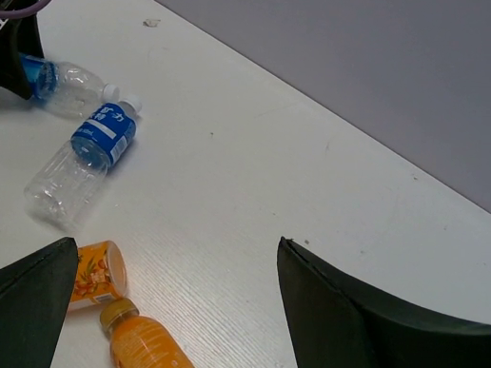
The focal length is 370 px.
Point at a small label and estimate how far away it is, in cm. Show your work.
Location: (108, 128)
Opposite edges: (90, 116), (128, 146)
Size in pixels = √((128 − 90)² + (146 − 116)²) = 48 px
Physical size ≈ 6.0 cm
Depth = focal length × physical size / size in pixels = 370 × 6.0 / 48 = 46.2 cm
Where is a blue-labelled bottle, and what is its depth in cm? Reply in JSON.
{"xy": [60, 191], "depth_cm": 49.1}
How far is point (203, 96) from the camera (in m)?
0.590
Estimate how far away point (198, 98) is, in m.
0.588
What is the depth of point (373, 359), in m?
0.072
